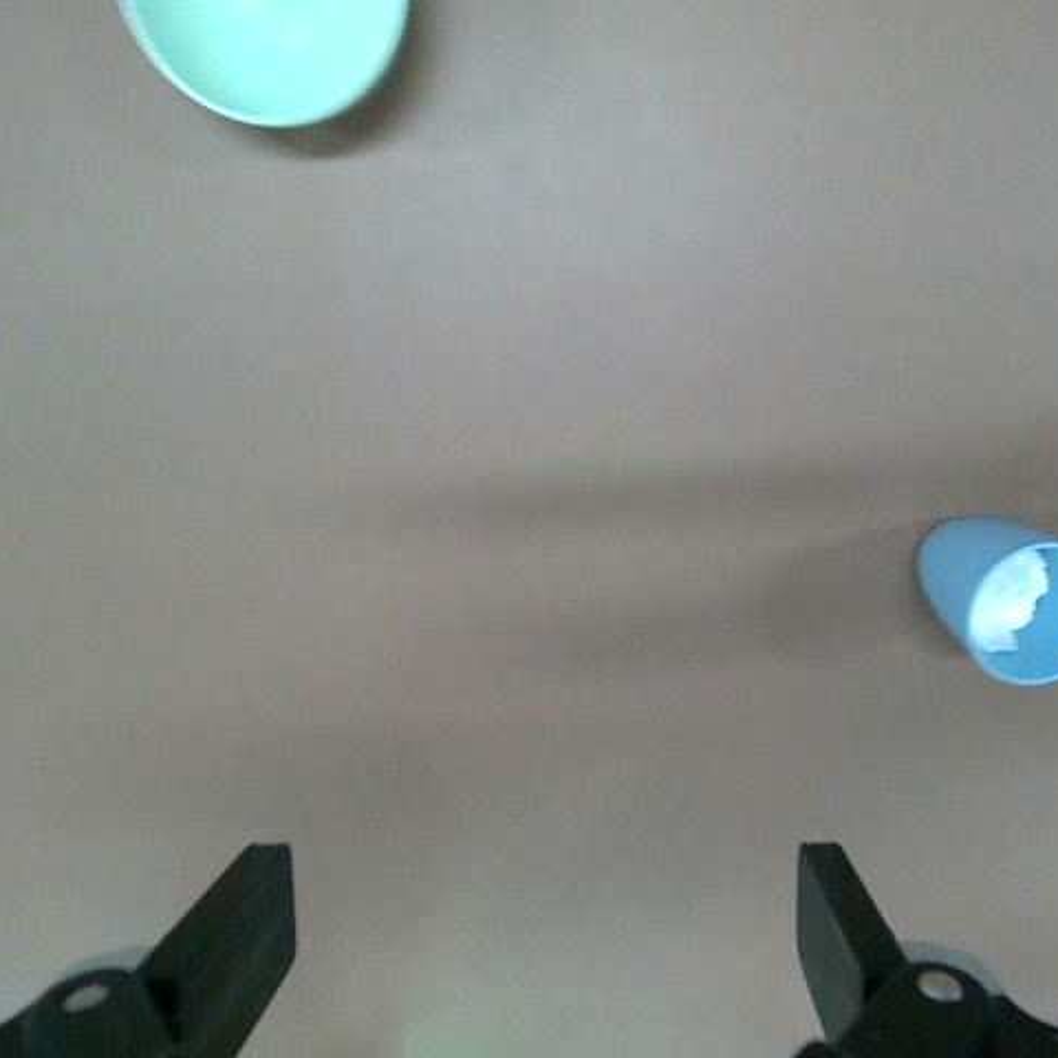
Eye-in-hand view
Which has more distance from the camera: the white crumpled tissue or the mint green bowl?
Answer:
The white crumpled tissue
